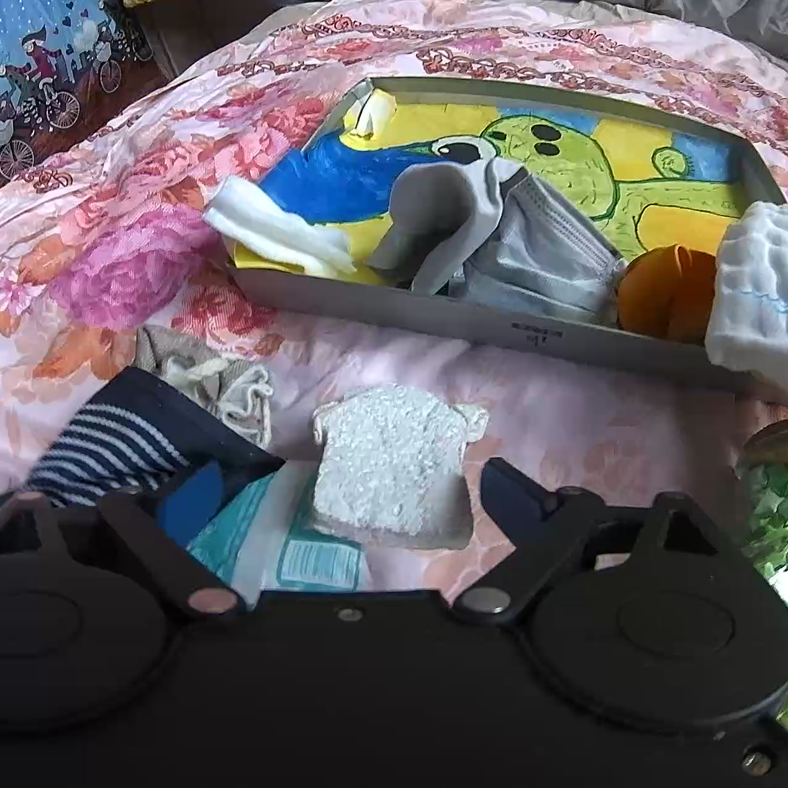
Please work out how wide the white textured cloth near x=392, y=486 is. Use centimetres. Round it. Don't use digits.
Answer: Four centimetres
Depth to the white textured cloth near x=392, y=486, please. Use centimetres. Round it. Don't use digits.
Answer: Thirteen centimetres
